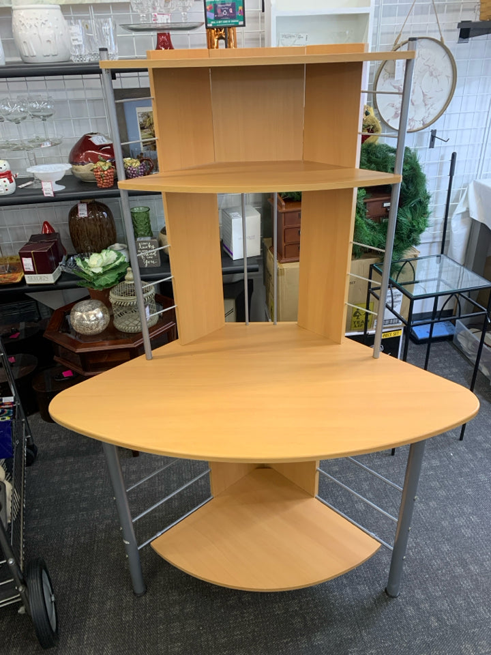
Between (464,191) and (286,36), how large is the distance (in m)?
1.38

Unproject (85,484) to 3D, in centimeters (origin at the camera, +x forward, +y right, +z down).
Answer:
(218, -69, 68)

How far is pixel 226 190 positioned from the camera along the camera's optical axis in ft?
3.82

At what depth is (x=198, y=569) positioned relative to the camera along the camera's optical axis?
5.16 ft

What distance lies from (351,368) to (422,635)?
869 mm

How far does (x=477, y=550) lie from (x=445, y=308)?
187 cm

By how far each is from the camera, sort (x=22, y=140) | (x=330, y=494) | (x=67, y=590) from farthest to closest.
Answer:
(x=22, y=140) → (x=330, y=494) → (x=67, y=590)

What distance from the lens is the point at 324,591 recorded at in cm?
172

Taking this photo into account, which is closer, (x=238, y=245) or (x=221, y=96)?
(x=221, y=96)

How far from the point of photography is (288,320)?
8.98 feet

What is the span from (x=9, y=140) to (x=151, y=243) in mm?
837

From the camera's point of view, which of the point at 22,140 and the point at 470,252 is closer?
the point at 22,140

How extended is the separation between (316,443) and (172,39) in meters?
2.13

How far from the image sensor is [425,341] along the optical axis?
122 inches

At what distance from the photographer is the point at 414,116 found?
267 cm

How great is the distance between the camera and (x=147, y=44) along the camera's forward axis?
2.42m

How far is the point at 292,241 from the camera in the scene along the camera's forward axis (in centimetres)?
259

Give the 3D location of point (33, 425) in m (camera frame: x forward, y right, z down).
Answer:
(2.57, -1.08, 0.50)

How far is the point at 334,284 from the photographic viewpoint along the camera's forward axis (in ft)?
5.14

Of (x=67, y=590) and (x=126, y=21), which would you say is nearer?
(x=67, y=590)

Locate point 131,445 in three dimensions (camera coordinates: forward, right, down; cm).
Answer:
(121, -27, 28)

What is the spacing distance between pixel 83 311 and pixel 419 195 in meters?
1.76

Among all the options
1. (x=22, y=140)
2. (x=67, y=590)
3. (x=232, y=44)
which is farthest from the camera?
(x=22, y=140)
